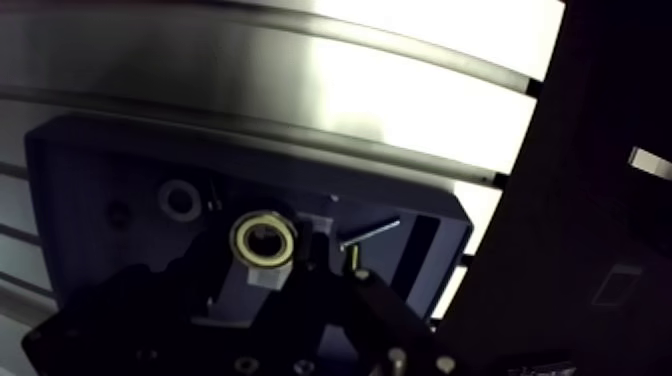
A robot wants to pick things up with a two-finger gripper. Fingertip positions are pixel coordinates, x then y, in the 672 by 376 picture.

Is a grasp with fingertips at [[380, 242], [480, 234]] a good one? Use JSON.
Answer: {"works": true}

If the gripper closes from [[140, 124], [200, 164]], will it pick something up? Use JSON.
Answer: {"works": false, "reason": "finger_hits_object"}

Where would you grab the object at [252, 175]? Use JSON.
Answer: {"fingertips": [[234, 182], [241, 129]]}

